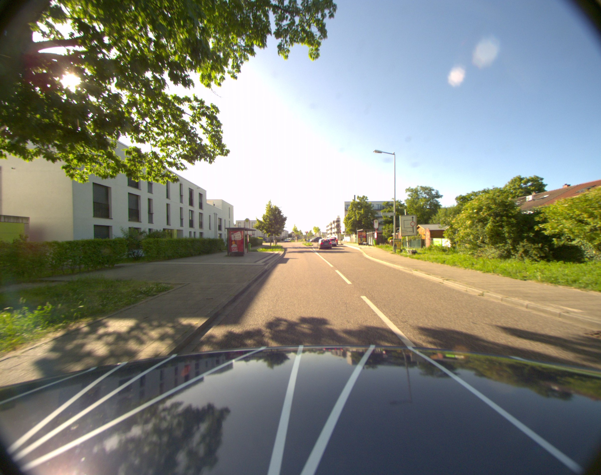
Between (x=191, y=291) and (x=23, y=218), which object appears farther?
(x=23, y=218)

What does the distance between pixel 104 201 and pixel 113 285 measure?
41.2 feet

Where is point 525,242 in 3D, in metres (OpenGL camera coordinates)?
(10.21, -0.13, -9.64)

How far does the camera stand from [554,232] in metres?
8.38

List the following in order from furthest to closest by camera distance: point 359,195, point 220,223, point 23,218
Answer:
point 359,195
point 220,223
point 23,218

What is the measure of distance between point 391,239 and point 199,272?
2360cm

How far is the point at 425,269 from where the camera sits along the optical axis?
9.78 metres

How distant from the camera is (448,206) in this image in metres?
35.2

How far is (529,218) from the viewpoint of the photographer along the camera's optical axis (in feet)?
33.5

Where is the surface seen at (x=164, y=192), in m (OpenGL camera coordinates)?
(-14.31, 4.90, -22.03)

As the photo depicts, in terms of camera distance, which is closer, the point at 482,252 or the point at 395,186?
the point at 482,252

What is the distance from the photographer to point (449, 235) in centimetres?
1541

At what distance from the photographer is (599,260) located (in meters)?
8.00

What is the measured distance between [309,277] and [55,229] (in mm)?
15825

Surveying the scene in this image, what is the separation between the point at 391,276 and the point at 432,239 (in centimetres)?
1386

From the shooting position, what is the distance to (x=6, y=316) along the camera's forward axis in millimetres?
3988

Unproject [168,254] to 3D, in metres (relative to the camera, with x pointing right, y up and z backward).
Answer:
(-8.81, -0.96, -13.99)

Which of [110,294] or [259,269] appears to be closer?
[110,294]

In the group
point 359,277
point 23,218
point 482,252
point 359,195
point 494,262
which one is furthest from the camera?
point 359,195

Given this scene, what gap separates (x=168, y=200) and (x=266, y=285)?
2069 centimetres

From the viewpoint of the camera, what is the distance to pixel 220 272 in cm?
977

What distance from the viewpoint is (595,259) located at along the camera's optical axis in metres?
8.15

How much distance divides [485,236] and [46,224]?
81.4 ft
